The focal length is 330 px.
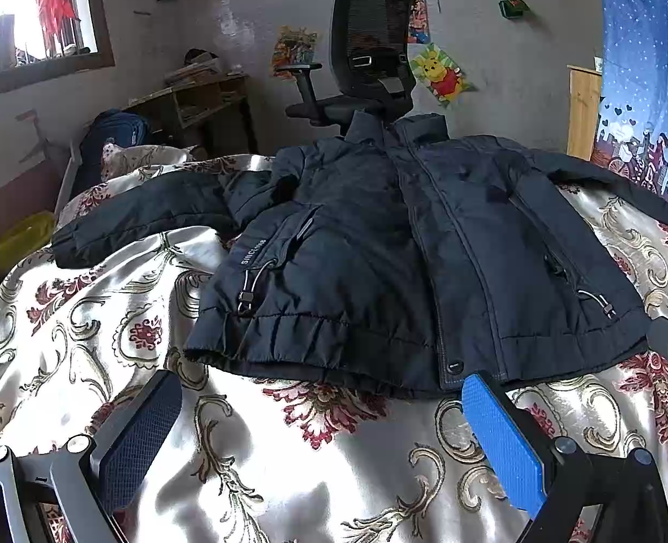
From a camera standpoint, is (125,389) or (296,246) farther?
(296,246)

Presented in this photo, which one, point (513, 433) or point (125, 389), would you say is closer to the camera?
point (513, 433)

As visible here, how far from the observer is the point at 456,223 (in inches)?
15.33

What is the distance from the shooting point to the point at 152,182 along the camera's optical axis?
0.478m

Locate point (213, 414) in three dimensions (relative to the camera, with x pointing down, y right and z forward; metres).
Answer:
(0.103, -0.086, 0.212)

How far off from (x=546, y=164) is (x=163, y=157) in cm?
84.8

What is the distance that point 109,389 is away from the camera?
20.2 cm

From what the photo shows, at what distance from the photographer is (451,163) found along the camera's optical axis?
541 millimetres

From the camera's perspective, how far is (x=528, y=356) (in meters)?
0.257

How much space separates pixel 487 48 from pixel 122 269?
88.43 inches

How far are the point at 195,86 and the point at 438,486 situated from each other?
4.290 feet

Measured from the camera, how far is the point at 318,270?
26.8cm

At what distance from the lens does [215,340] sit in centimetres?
22.4

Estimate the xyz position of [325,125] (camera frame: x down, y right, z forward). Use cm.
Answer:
(-56.2, -2.9, 119.4)

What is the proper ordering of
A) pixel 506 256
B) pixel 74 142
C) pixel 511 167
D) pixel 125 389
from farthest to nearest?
pixel 74 142, pixel 511 167, pixel 506 256, pixel 125 389

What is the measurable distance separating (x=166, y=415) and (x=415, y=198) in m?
0.451

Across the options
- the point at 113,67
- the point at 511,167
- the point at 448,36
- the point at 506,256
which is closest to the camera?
the point at 506,256

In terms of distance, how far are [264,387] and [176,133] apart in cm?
96.4

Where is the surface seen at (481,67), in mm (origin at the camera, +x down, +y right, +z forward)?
(-1285, 949, 1663)

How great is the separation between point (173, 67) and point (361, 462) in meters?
2.044

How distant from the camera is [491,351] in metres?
0.262

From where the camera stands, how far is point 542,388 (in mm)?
246

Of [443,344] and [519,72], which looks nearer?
[443,344]
